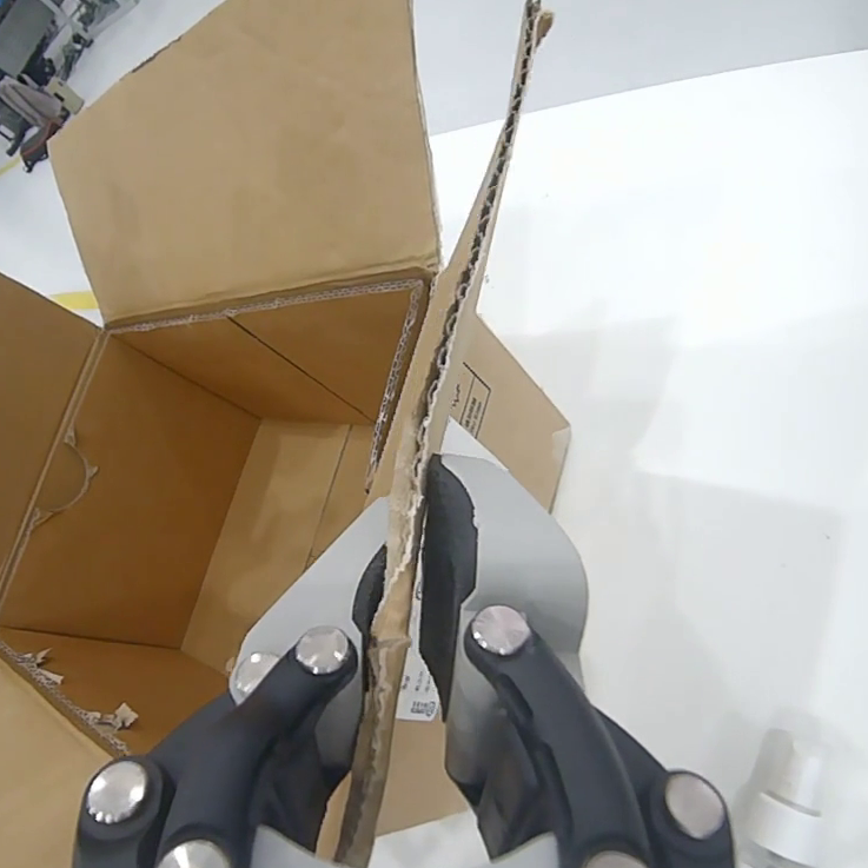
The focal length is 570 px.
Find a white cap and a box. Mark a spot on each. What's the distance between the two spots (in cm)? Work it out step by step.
White cap: at (782, 821), depth ≈ 21.6 cm
Box: at (112, 497), depth ≈ 40.8 cm
Difference in the image plane ≈ 39.2 cm
Depth difference = 40.8 - 21.6 = 19.2 cm
Distance = √(difference in the image plane² + depth difference²) = √(39.2² + 19.2²) = 43.6 cm
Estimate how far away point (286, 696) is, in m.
0.08
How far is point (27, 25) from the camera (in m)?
3.90
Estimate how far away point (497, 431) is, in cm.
25.6
